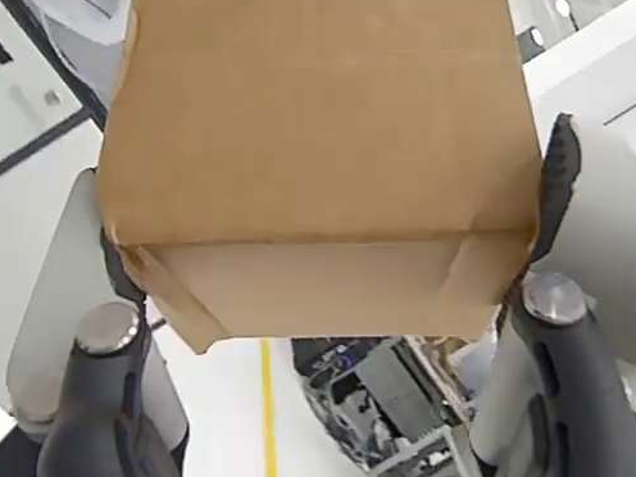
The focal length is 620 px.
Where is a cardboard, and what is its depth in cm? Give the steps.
Pixel: (321, 150)
Edges: (104, 142), (533, 129)
Apparent span = √((533 - 104)² + (142 - 129)²) = 429 px
Real span ≈ 7.3 cm
Depth = focal length × real span / apparent span = 620 × 7.3 / 429 = 10.6 cm
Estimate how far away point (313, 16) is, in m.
0.117
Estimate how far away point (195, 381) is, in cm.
271.0
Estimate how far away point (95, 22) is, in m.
0.507
